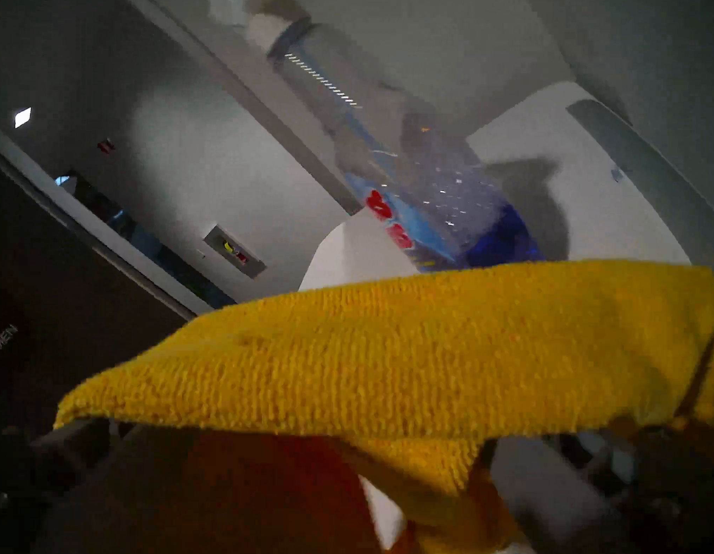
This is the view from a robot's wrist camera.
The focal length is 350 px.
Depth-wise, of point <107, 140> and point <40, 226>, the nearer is point <40, 226>.
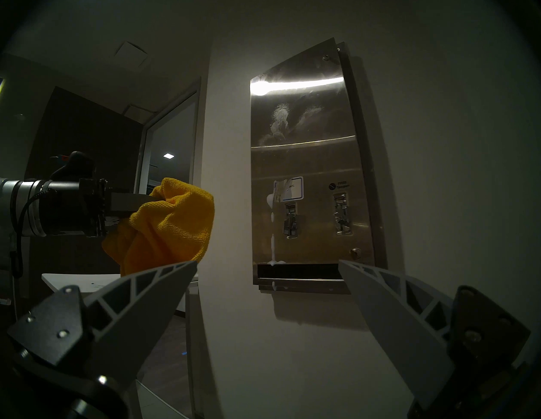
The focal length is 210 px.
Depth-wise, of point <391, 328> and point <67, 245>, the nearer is point <391, 328>.
